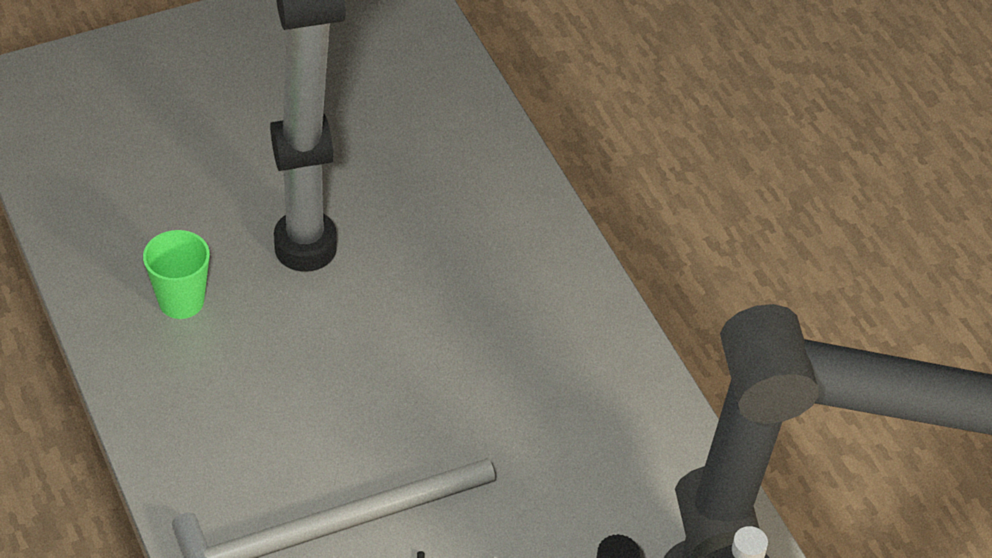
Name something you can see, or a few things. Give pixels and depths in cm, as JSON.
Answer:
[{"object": "cup", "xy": [177, 271], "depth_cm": 246.7}]

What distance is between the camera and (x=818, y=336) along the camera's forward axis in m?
3.32

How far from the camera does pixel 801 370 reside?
1911 millimetres

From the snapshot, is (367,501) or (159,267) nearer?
(367,501)

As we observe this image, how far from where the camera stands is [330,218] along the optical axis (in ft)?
8.25

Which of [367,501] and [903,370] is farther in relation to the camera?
[367,501]

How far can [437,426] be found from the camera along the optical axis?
93.40 inches

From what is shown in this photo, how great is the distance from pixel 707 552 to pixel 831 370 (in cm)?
26.9

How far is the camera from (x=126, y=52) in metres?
2.72

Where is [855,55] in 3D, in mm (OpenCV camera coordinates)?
(617, -383, 3721)

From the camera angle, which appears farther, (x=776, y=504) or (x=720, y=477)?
(x=776, y=504)

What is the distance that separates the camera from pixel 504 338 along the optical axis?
2455mm

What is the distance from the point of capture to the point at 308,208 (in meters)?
2.44

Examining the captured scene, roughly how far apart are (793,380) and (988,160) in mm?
1779

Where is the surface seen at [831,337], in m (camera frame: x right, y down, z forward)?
(0.515, 0.090, 3.324)

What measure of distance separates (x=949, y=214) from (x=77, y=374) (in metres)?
1.64

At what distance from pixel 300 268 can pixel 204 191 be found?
17.2 cm

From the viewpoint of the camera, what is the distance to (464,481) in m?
2.30
